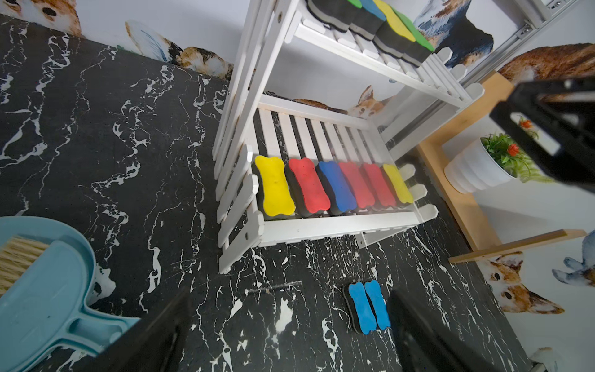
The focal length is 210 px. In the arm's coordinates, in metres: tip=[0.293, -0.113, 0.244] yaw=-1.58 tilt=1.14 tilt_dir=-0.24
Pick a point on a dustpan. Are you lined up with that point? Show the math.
Dustpan: at (48, 319)
Going straight down, the gripper lands at: (208, 325)
Error right in the image ≈ -0.149 m
Error up in the image ≈ 0.000 m
Image right, in the arm's axes = (cos(yaw), sin(yaw)) = (cos(-1.58), sin(-1.58)) = (-0.009, -1.000)
Image up, in the arm's axes = (-sin(yaw), cos(yaw)) = (1.000, -0.009)
Move = error right * image right + error up * image up = -0.149 * (-0.009, -1.000) + 0.000 * (1.000, -0.009) = (0.001, 0.149) m
Target = tip + move = (0.293, -0.113) + (0.001, 0.149) = (0.294, 0.036) m
Distance to move = sqrt(0.001^2 + 0.149^2) = 0.149 m
Lined up (within 0.02 m)? 0.149 >= 0.02, so no
